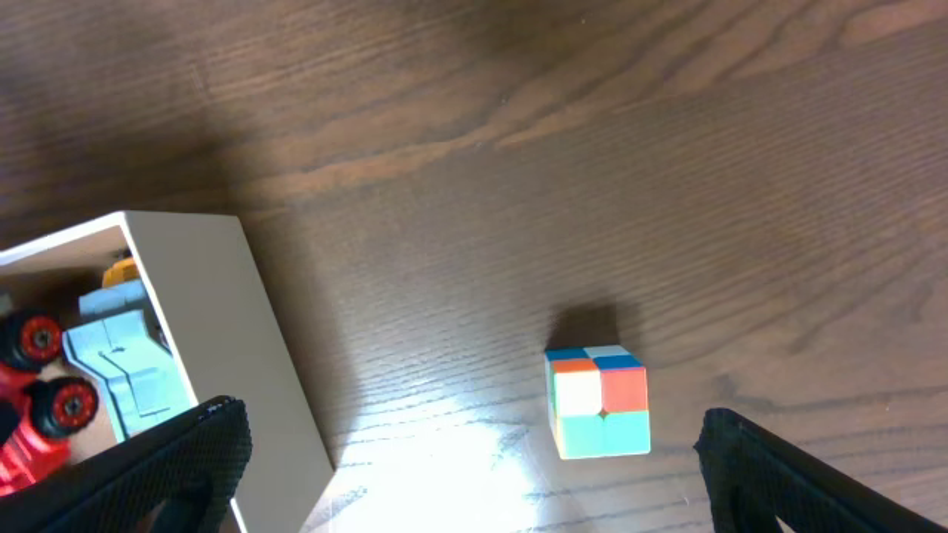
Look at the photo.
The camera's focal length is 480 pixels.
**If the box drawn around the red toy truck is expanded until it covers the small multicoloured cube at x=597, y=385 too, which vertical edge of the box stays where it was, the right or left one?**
left

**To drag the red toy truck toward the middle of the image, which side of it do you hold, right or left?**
right

